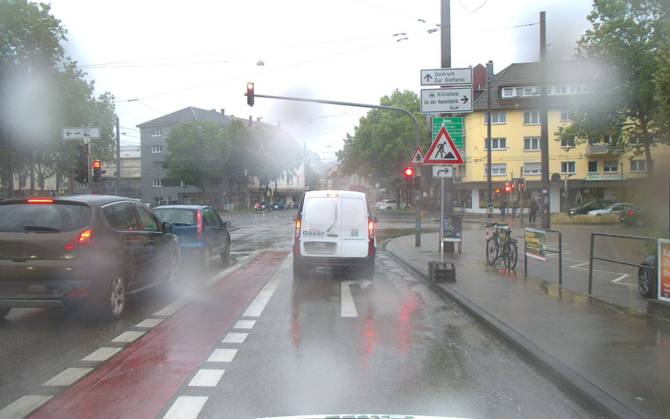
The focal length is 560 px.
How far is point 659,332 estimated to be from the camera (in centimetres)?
660

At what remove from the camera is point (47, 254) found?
6.68m

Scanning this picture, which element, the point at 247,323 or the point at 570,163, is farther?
the point at 570,163

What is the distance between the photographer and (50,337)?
660 cm

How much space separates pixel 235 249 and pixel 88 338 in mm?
6359

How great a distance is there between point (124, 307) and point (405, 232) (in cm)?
571

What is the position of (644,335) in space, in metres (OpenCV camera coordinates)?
(3.44, 1.40, 6.39)

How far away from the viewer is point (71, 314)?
22.1ft

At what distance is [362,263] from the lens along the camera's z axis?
11396 millimetres

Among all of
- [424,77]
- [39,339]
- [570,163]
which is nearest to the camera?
[39,339]

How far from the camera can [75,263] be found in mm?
6655

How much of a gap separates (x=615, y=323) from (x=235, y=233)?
27.5 feet

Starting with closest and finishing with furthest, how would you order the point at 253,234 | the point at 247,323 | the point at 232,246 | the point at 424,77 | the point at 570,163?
the point at 247,323 → the point at 253,234 → the point at 232,246 → the point at 424,77 → the point at 570,163

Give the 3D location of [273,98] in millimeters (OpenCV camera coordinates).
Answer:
(-2643, -4069, 22349)

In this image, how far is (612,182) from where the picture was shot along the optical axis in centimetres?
6106

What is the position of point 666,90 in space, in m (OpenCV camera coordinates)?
(14.16, -4.77, 24.46)

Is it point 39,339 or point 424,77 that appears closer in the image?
point 39,339

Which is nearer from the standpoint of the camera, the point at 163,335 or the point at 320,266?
the point at 163,335

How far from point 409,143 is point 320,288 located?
366 inches

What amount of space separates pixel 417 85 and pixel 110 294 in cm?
1417

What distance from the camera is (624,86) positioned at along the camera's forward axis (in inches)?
1483

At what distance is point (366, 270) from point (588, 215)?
3444cm

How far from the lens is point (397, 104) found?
1924 centimetres
